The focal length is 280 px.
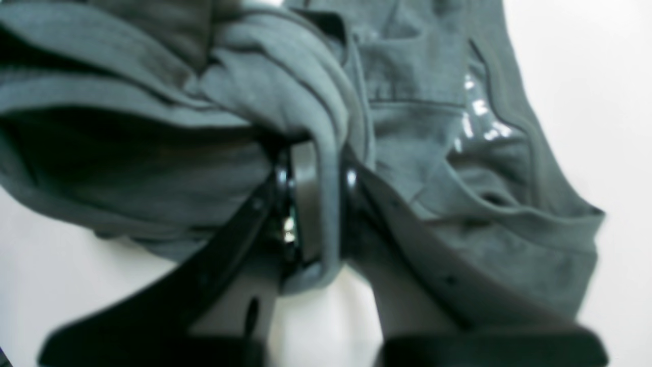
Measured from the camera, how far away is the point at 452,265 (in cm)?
6.1

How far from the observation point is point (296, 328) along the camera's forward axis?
6.08 inches

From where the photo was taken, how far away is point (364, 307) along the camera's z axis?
154 mm

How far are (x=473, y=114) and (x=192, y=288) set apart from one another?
140 millimetres

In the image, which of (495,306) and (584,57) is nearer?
(495,306)

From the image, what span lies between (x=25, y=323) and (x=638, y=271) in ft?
1.137

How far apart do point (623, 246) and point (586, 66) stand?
0.101m

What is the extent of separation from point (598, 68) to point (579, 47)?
15mm

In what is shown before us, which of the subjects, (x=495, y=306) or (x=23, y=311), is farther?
(x=23, y=311)

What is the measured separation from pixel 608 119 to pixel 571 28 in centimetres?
5.2

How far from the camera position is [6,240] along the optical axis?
151mm

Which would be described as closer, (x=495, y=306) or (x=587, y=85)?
(x=495, y=306)

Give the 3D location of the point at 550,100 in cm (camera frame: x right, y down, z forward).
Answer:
(11.8, -4.4, 14.6)

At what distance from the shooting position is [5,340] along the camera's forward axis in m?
0.155

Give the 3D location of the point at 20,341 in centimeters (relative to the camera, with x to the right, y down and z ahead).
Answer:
(-17.6, 9.0, 15.5)

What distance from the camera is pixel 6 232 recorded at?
0.151 metres

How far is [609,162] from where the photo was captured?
0.486 ft

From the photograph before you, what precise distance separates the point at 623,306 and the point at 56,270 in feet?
1.040

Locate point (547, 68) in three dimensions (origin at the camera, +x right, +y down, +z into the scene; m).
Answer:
(0.116, -0.060, 0.145)

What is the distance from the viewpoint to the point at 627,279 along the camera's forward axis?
15.2 centimetres

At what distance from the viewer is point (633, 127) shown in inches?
5.79
